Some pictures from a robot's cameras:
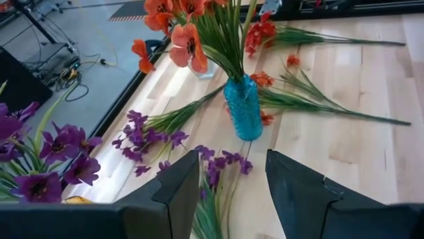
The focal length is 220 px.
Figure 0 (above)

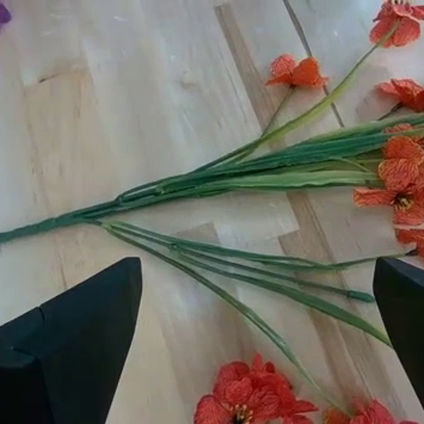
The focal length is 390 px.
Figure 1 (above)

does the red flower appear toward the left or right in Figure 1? Right
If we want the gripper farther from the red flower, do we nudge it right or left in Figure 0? Right
